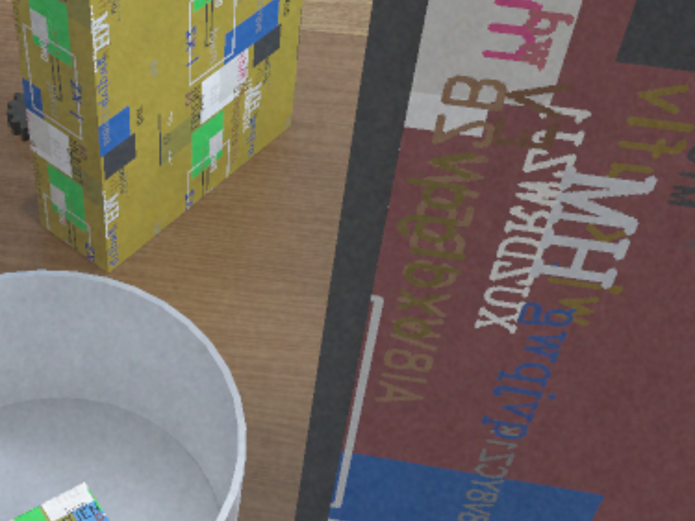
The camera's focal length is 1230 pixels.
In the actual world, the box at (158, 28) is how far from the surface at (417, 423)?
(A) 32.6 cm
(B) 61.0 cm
(A)
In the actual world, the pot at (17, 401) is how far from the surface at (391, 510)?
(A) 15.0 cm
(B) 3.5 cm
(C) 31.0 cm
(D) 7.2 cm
(C)
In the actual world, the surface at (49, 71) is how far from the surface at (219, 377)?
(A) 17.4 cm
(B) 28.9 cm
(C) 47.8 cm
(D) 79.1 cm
(A)
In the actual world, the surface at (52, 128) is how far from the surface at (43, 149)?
2.2 cm
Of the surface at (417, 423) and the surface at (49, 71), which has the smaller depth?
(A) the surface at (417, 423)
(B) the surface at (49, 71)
(A)
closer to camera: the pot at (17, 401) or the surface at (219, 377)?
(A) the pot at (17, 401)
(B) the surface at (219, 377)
(B)
